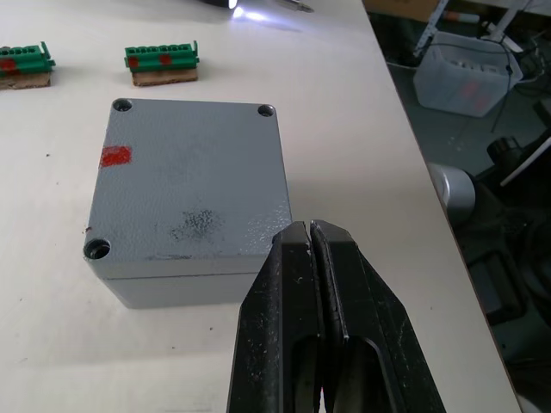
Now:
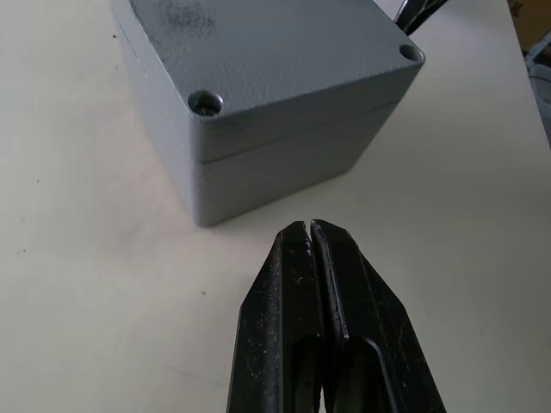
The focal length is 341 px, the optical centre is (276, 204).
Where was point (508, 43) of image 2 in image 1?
[375, 61]
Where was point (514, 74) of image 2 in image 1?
[383, 89]
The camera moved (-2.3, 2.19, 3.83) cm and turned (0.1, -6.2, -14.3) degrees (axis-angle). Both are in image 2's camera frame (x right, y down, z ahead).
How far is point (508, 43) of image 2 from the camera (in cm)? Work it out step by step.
In image 1: (375, 61)
Lens distortion: small
With the camera's turn undone = (375, 61) rotated by (-0.1, 6.2, 14.3) degrees = (450, 90)
Disparity in x = 450 - 508 = -58 px
Pixels from centre = 450 - 276 = 174 px
Depth = (focal length * move right - pixels from centre * move ahead) / disparity = (341 * (-2.3) - 174 * 3.83) / (-58) = (-784.3 - 666.42) / (-58) = -1450.72 / (-58) = 25.0 cm
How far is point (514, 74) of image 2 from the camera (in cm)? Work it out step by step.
In image 1: (383, 89)
Lens distortion: small
With the camera's turn undone = (383, 89) rotated by (-0.1, 6.2, 14.3) degrees = (451, 120)
Disparity in x = 451 - 514 = -63 px
Pixels from centre = 451 - 276 = 175 px
Depth = (focal length * move right - pixels from centre * move ahead) / disparity = (341 * (-2.3) - 175 * 3.83) / (-63) = (-784.3 - 670.25) / (-63) = -1454.55 / (-63) = 23.1 cm
